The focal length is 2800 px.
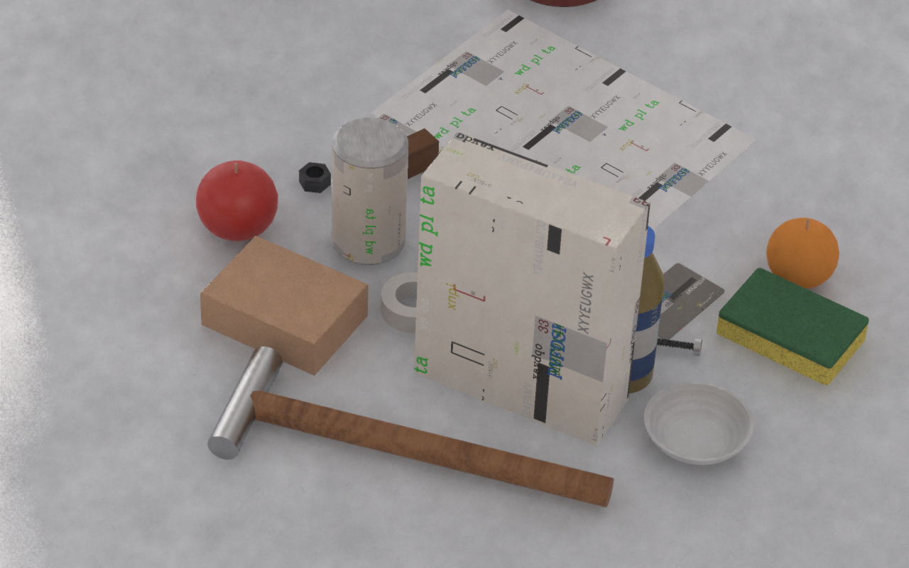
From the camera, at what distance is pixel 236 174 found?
2.464 m

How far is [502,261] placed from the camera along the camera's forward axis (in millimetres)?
2250

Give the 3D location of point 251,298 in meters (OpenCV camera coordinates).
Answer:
(-0.174, 0.012, 2.391)

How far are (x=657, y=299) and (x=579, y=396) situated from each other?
103mm

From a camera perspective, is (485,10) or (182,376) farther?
(485,10)

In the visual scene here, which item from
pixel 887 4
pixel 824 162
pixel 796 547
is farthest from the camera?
pixel 887 4

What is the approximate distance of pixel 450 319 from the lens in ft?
7.622

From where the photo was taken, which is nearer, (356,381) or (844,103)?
(356,381)

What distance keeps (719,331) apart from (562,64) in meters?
0.388

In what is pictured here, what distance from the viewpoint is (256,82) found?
2.661 meters

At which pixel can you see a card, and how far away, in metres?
(684, 299), 2.465 metres

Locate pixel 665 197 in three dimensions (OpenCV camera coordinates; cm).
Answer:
(19.3, -8.0, 256.3)

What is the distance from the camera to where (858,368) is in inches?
94.94

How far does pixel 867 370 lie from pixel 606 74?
1.453 ft

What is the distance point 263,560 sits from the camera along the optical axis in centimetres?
223.1

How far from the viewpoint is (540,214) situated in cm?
220.4

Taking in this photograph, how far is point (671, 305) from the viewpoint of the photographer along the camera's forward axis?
245.9cm

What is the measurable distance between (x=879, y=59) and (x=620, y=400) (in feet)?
1.825
